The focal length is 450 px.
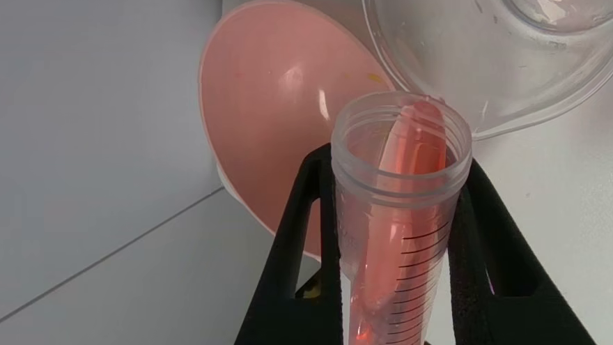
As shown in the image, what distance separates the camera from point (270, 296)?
0.080 meters

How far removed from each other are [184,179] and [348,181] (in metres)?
0.340

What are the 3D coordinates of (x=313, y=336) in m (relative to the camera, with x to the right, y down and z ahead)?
(0.001, 0.026, 0.072)

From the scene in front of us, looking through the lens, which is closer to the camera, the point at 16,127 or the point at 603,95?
the point at 603,95

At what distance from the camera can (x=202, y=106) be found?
28.2 centimetres

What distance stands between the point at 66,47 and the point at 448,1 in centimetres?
21.5

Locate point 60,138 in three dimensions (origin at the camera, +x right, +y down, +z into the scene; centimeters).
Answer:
(-15.4, -2.2, 29.9)

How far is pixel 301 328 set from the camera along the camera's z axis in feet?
0.240

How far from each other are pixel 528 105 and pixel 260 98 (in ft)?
0.529

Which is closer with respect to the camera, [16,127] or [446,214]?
[446,214]

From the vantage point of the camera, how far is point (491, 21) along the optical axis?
0.716 feet

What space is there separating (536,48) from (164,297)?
1.415 feet

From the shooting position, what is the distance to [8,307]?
336 mm

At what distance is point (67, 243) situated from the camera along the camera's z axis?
13.77 inches

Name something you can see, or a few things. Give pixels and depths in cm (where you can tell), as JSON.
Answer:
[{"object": "clear beaker", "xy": [510, 18]}, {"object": "pink bowl", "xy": [273, 109], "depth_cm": 30.1}]

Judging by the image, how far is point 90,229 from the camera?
36.0 centimetres

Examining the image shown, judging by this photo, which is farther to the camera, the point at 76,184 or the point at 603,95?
the point at 76,184

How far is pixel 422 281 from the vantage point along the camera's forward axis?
116mm
